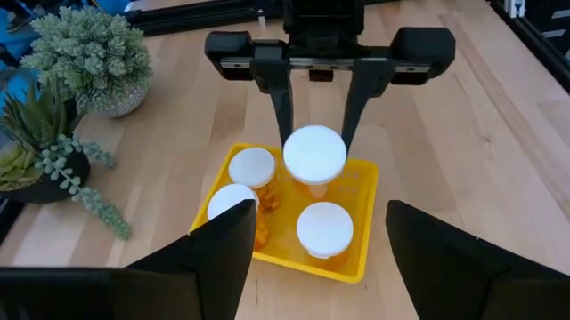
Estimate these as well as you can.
What's the depth to the surface at (386, 279) (millimetres)? Just the number.
264
Could you tell me how far apart the surface at (70, 45) and the surface at (290, 291) really are (millimetres)? Just the number.
379
Please verify whether the lens is less than 400 millimetres from the surface at (290, 291). Return a boolean.
True
